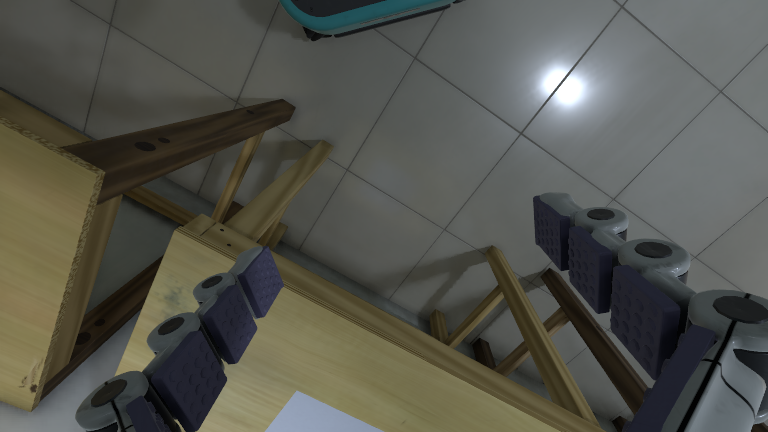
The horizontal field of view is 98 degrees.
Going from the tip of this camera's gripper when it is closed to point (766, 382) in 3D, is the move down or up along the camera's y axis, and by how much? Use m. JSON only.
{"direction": "down", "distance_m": 0.019}

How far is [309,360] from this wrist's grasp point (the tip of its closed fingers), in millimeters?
373

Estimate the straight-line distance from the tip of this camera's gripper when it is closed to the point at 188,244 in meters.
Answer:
0.338

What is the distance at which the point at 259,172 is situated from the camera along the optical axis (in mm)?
1140

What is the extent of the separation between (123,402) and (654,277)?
0.432 feet

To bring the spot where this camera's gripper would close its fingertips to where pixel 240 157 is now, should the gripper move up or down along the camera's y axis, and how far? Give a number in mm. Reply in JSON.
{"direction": "up", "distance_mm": 172}

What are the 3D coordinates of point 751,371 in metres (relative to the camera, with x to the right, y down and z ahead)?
(0.068, 0.029, 0.062)

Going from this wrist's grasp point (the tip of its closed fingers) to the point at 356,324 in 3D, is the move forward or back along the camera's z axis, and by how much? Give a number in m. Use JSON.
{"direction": "forward", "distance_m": 0.279}

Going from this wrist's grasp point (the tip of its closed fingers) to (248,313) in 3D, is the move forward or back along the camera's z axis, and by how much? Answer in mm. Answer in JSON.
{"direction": "back", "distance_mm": 22}

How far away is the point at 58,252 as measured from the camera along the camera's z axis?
15.73 inches

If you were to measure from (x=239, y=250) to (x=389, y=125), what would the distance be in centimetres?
74.7

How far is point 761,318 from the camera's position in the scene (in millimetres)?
63

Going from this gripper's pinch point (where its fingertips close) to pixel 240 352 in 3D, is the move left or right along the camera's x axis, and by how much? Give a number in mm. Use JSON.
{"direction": "left", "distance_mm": 58}

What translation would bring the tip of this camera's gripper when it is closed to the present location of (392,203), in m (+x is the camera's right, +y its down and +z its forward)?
(0.023, -0.056, 1.013)

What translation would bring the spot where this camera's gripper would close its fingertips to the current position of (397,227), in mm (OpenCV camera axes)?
(42, 29, 1049)

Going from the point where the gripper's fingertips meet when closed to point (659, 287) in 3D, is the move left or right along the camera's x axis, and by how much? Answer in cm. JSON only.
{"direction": "right", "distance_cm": 5.9}

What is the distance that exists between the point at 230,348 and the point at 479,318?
1085mm

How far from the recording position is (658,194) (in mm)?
1106

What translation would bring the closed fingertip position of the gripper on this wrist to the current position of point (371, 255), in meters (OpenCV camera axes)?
(-0.053, 0.136, 1.100)

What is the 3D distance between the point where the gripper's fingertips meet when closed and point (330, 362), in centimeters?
36.7
